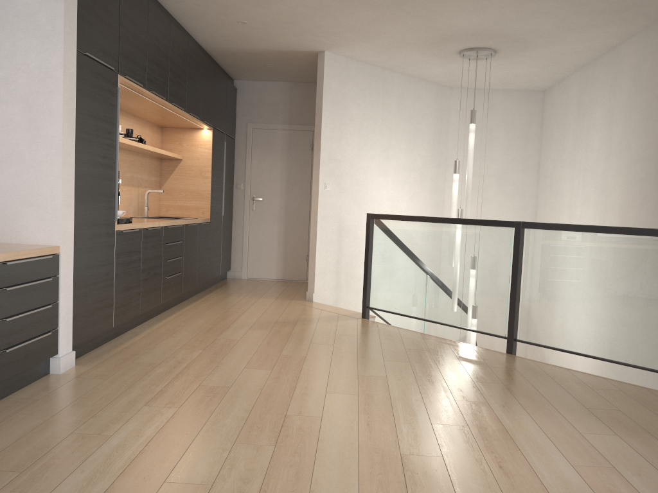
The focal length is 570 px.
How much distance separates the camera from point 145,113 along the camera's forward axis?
560 centimetres

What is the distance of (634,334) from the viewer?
3660mm

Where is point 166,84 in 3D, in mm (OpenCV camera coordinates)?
(-1404, -1404, 4931)

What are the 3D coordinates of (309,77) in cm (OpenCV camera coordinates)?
(-25, -218, 734)

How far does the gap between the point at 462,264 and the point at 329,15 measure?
242cm

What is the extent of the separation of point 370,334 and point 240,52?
3532mm

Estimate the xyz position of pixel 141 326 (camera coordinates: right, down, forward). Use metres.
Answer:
(-1.53, 0.65, 4.66)

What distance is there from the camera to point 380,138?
6.75m

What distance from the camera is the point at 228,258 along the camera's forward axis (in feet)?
25.2

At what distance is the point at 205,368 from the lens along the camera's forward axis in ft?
11.7

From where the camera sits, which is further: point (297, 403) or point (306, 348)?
point (306, 348)

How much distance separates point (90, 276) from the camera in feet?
12.1

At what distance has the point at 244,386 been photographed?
3.24 m

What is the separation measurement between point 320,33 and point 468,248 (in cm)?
254

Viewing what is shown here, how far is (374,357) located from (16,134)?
8.69ft

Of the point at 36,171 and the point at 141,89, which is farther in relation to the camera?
the point at 141,89

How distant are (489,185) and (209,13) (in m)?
4.32

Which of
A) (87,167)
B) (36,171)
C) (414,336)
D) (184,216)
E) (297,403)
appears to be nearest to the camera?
(297,403)

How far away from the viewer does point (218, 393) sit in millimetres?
3113

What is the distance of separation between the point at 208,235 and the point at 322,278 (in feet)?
4.72

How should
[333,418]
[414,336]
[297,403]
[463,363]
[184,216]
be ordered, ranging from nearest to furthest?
[333,418], [297,403], [463,363], [414,336], [184,216]

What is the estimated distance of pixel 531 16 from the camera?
4732mm

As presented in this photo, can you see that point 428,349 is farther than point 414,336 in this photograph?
No
